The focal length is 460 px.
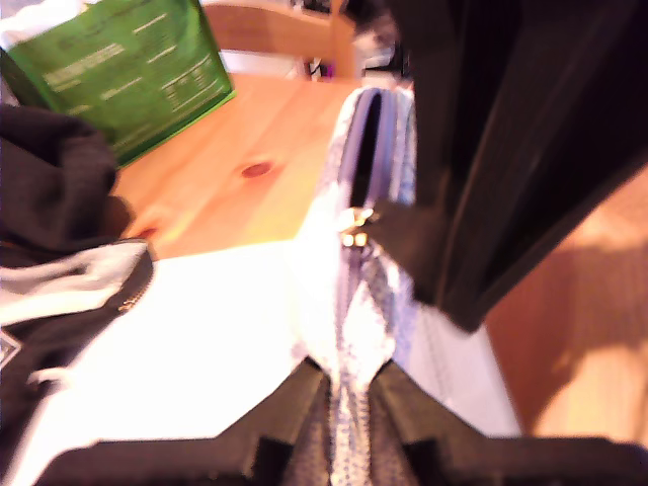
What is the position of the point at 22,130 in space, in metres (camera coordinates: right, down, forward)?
(-0.219, -0.084, 0.327)

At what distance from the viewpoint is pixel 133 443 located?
0.06 meters

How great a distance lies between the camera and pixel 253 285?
0.32 metres

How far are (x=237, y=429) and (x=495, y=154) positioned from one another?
0.227 ft

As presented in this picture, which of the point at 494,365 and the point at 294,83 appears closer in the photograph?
the point at 494,365

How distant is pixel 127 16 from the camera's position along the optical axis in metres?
0.37

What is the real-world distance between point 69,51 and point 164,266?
0.18m

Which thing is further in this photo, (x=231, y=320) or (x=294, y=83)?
(x=294, y=83)

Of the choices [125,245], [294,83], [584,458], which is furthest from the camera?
[294,83]

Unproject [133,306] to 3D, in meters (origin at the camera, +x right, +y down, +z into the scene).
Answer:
(-0.136, 0.040, 0.317)

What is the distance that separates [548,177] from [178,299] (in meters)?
0.28

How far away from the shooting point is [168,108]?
17.11 inches

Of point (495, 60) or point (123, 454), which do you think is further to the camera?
point (495, 60)

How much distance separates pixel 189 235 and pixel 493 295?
30.0cm

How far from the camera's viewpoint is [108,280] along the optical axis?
1.046ft

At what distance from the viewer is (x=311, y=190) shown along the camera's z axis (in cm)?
37.8

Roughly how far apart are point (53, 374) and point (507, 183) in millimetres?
283

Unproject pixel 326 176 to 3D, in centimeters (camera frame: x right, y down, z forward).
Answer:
(-0.1, -2.0, 12.6)

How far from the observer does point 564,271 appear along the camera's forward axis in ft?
0.97

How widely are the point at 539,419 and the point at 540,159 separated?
19.9cm

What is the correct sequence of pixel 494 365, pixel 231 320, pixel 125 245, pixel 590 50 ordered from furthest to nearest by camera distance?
1. pixel 125 245
2. pixel 231 320
3. pixel 494 365
4. pixel 590 50

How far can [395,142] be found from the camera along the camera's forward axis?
5.08 inches

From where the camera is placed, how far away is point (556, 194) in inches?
3.68
